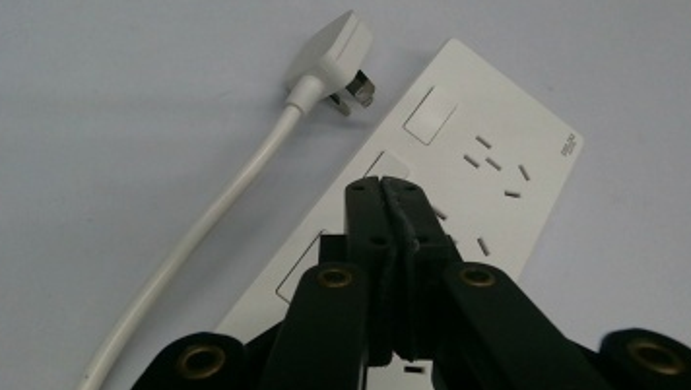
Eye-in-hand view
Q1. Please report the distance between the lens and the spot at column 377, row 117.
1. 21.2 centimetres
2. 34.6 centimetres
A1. 1.

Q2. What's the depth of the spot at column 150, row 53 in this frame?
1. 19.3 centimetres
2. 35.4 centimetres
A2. 1.

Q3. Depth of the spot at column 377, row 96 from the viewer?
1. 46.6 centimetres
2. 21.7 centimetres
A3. 2.

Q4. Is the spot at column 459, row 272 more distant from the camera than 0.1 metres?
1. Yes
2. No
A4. 2.

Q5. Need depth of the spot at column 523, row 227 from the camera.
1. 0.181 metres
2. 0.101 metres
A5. 1.

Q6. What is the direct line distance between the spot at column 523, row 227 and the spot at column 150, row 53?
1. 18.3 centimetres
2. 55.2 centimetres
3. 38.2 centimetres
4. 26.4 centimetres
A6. 1.

